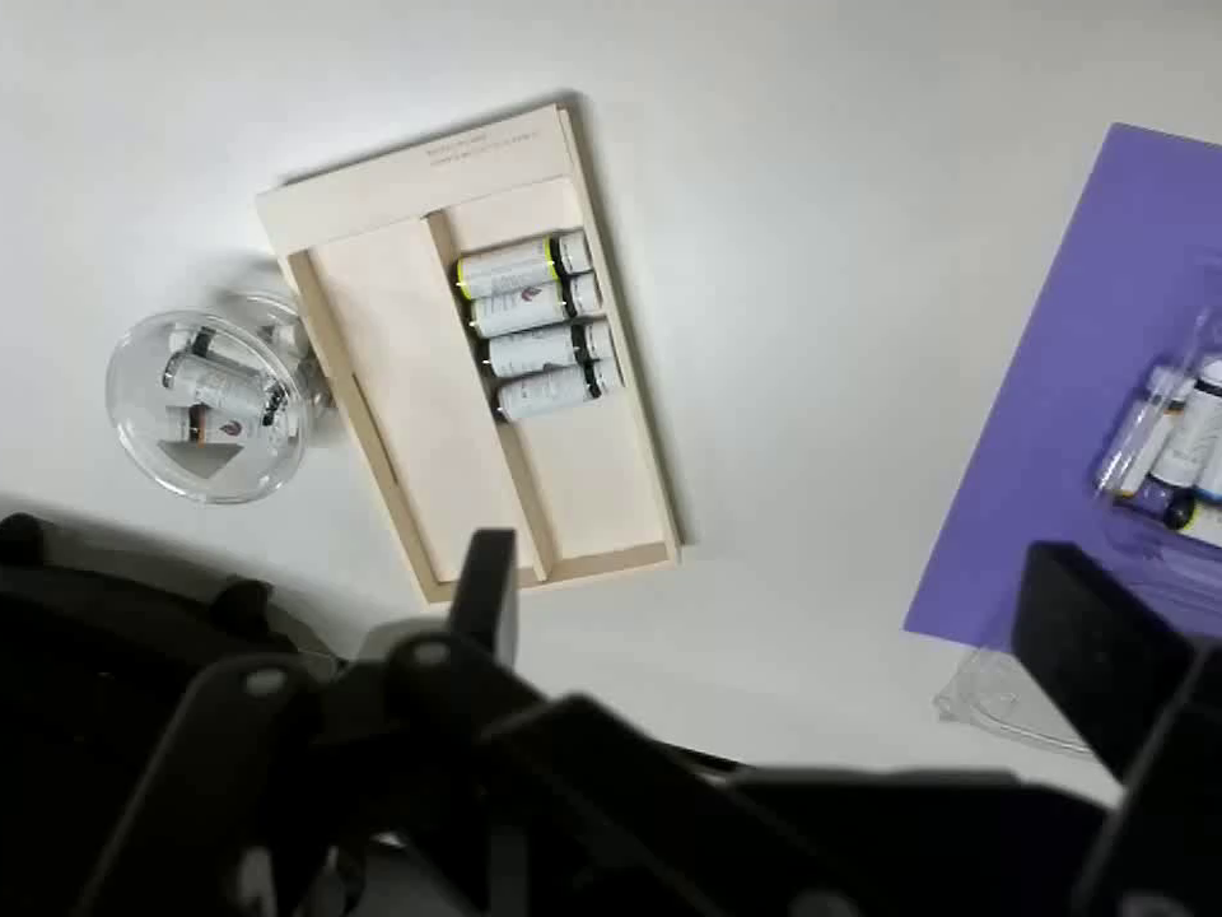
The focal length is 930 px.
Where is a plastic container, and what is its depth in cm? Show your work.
Pixel: (217, 367)
Edge pixels: (119, 439), (318, 365)
Apparent size = sqrt((318 - 119)^2 + (439 - 365)^2) = 212 px
Physical size ≈ 13.1 cm
Distance from the camera = focal length * physical size / apparent size = 930 * 13.1 / 212 = 57.5 cm
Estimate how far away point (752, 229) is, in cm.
53.2
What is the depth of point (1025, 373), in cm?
55.1
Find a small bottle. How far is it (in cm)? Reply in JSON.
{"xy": [1212, 524], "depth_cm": 55.5}
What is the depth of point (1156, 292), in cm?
52.4
